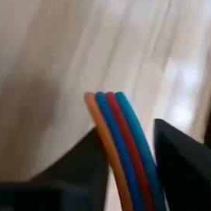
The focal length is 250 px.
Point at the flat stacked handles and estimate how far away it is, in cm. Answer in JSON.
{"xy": [120, 147], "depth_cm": 8.2}
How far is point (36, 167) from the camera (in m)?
0.10
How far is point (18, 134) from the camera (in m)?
0.09
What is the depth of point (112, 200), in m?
0.15
